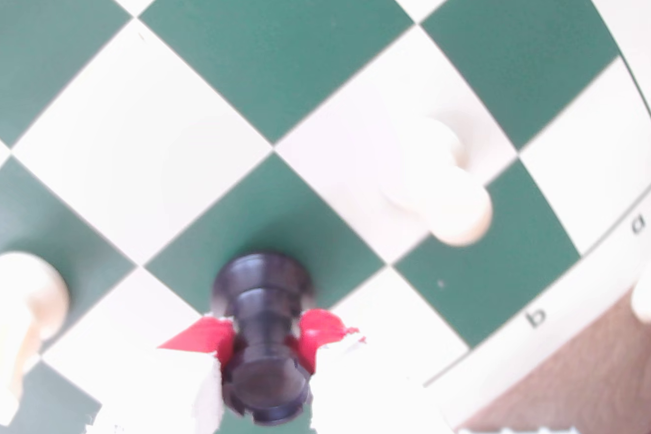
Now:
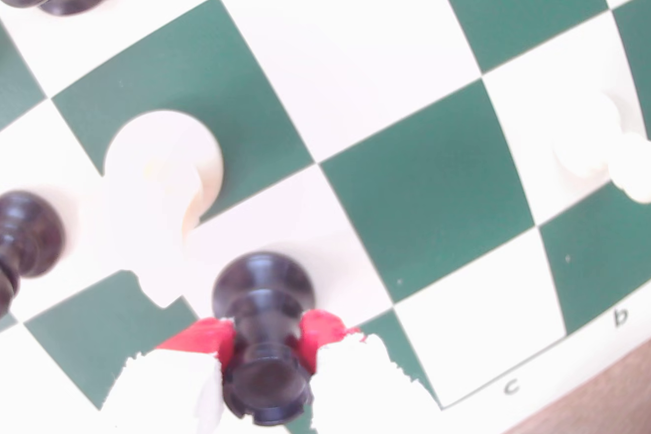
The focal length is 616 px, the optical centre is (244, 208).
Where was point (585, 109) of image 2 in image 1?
[408, 142]
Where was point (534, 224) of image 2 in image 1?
[385, 264]
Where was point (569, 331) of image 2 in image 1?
[472, 346]
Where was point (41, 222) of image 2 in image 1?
out of view
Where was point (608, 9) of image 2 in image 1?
[414, 24]
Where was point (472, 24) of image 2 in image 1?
[251, 102]
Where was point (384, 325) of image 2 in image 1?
hidden
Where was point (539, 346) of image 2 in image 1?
[442, 365]
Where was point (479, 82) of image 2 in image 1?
[276, 154]
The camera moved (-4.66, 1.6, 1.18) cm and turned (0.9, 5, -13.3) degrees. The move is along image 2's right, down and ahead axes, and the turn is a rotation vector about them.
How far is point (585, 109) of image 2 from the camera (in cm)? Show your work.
Same point in image 1: (408, 142)
Lens distortion: too large to triangulate
Depth by eye ~ 10.6 cm
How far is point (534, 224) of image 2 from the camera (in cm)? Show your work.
Same point in image 1: (385, 264)
Lens distortion: too large to triangulate
Depth by eye ~ 11.9 cm
